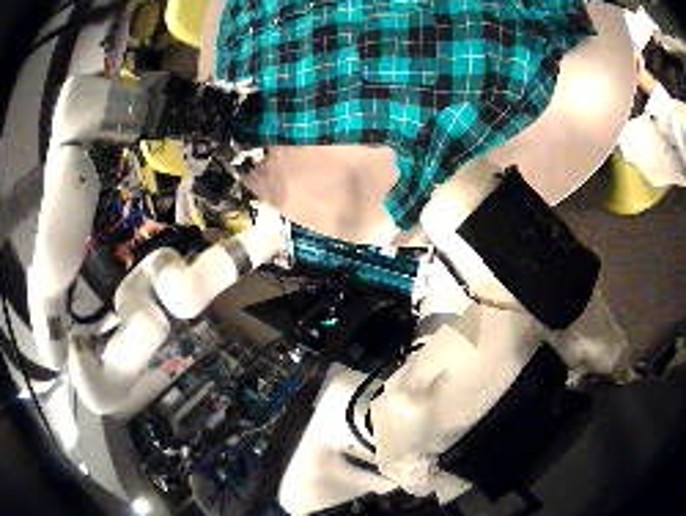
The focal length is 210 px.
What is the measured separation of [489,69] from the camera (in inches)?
5.19

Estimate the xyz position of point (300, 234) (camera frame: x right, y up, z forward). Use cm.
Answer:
(-10.9, 5.8, 52.5)

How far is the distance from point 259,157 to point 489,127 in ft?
1.249

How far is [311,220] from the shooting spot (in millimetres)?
396

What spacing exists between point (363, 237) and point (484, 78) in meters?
0.293

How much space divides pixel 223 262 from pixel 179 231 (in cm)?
122.9

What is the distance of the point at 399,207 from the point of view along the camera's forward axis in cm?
27.8

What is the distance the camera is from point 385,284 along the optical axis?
0.468 m

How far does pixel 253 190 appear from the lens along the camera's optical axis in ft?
1.447

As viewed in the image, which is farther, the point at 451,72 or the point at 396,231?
the point at 396,231

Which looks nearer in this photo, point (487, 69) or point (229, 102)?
point (487, 69)

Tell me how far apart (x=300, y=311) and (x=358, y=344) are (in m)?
0.176

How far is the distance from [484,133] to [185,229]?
1.716 metres

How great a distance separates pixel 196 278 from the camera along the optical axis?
0.365m

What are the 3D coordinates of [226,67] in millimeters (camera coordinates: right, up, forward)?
(-268, 397, 296)

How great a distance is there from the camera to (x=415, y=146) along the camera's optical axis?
0.226m

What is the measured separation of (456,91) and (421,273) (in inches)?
12.39

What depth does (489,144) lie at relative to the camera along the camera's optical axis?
7.06 inches

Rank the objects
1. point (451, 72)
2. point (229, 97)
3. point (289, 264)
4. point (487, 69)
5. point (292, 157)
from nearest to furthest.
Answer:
1. point (487, 69)
2. point (451, 72)
3. point (229, 97)
4. point (292, 157)
5. point (289, 264)

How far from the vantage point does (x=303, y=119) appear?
0.942 feet

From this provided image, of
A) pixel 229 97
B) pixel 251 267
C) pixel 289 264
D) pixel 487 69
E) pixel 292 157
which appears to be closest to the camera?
pixel 487 69

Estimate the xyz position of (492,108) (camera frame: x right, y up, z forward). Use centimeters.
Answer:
(16.3, 16.0, 15.3)
